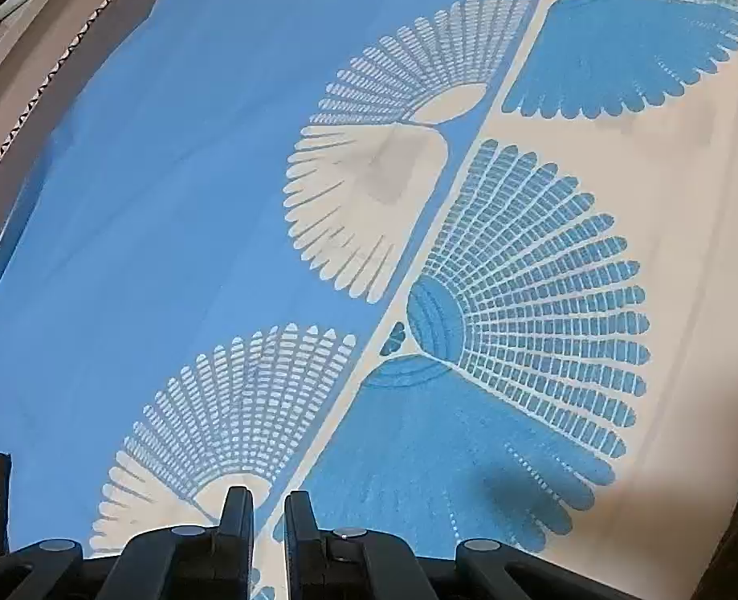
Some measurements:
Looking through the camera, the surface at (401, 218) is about 36.5 cm away.
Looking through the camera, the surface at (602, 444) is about 24.7 cm away.
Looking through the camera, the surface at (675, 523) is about 21.5 cm away.
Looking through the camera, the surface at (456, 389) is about 29.7 cm away.
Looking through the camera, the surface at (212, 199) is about 47.9 cm away.
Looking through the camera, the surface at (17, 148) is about 88.3 cm away.
